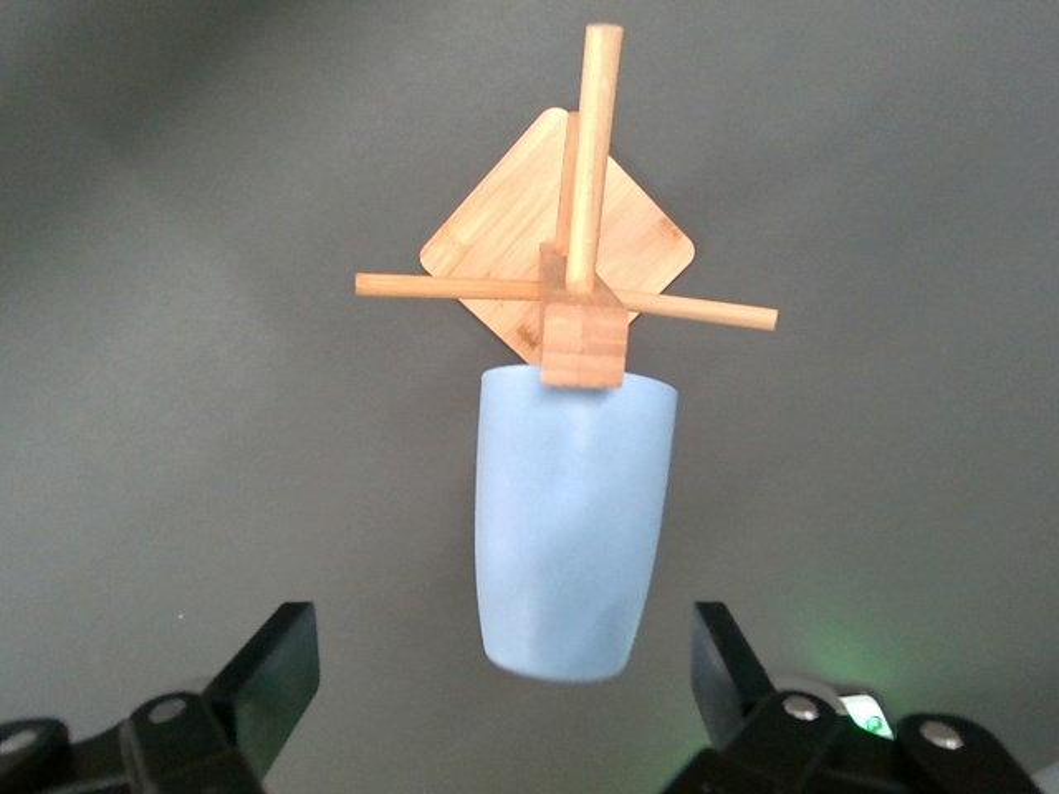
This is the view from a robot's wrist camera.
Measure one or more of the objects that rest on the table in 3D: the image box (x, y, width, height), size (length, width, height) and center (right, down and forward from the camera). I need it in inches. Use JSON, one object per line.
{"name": "wooden mug rack", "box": [356, 25, 422, 364], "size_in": [6.3, 6.3, 13.7], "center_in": [0.8, -2.8, 13.9]}

